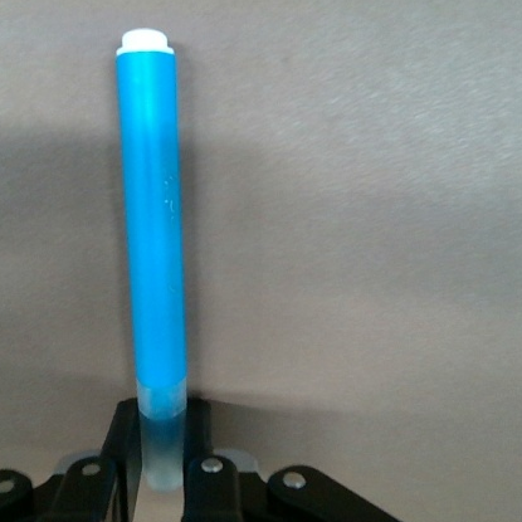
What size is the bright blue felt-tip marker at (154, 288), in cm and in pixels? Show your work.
Real span ≈ 13.4 cm
Endpoints: (144, 29), (162, 490)
Apparent span = √((162 - 144)² + (490 - 29)²) = 461 px
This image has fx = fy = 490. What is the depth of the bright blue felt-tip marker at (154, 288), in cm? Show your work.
Depth = focal length × real span / apparent span = 490 × 13.4 / 461 = 14.2 cm
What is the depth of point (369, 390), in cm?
15.2
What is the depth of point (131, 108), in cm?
12.2
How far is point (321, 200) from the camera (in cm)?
14.1
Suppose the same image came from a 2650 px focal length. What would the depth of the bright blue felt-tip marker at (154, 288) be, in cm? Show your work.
Depth = focal length × real span / apparent span = 2650 × 13.4 / 461 = 77.0 cm
